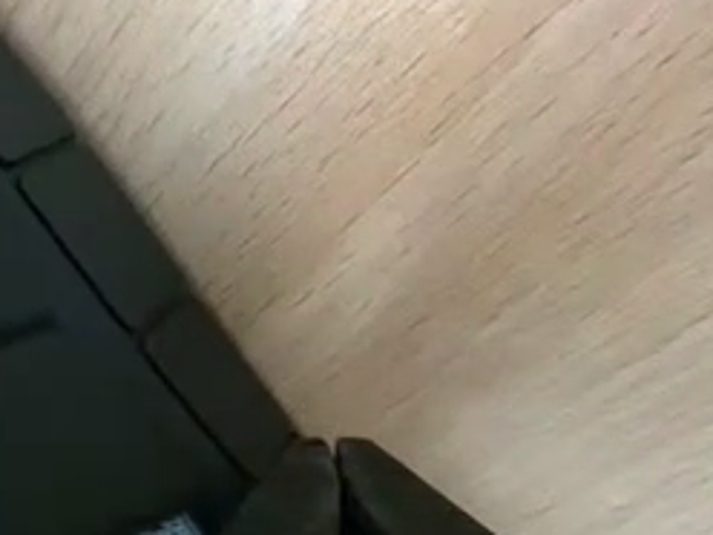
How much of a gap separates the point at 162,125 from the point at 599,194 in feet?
0.177

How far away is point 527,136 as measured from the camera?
105mm

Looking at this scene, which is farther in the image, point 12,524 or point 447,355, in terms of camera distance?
point 447,355

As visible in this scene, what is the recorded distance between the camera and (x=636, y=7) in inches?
3.84

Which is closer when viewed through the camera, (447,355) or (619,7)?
(619,7)

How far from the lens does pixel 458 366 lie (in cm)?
11.8

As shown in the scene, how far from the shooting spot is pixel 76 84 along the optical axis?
0.121 metres

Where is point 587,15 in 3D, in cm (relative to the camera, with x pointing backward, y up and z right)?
(-9.9, 2.5, 2.3)

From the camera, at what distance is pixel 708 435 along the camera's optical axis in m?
0.111

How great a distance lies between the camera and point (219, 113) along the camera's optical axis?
0.380 ft

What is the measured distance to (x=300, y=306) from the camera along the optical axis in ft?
0.401

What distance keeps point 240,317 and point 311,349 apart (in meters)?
0.011

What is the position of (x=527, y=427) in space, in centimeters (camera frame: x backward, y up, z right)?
(-11.7, -2.0, 2.1)

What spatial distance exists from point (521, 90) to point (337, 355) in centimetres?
4.1

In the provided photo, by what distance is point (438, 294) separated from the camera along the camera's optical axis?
115mm

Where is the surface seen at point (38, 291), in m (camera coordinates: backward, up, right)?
(-0.109, -0.003, -0.038)

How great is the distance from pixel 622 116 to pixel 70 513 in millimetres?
73

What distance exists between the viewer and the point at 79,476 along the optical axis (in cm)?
10.1

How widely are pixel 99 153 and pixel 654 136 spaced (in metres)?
0.069
